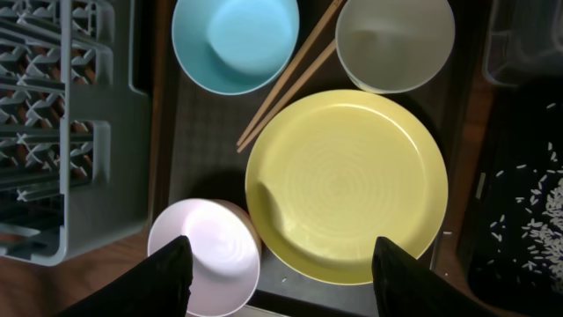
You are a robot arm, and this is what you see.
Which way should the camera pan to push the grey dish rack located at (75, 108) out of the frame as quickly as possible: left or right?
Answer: Right
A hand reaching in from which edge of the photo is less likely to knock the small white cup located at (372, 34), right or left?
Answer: Left
